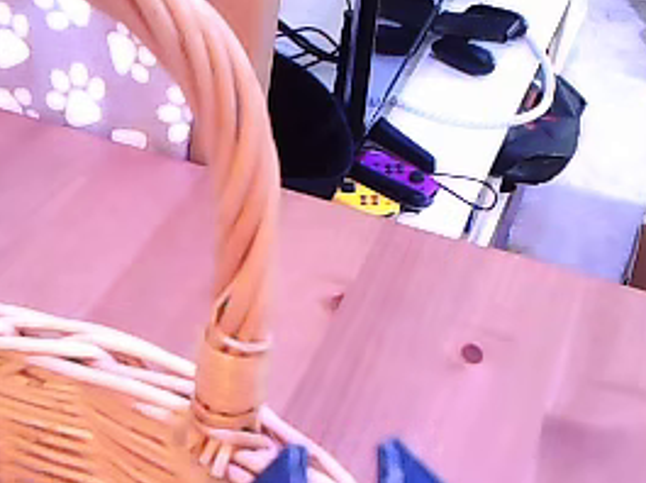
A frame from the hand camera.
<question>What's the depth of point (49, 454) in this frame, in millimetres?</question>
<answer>293 mm, roughly.</answer>
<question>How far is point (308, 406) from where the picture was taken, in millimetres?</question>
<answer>I'd say 421 mm.</answer>
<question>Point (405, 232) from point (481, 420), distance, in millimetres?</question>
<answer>Around 121 mm, point to point.</answer>
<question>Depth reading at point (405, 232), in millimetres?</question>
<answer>Depth: 518 mm.</answer>
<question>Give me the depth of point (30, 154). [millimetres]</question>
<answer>It's roughly 541 mm from the lens.</answer>
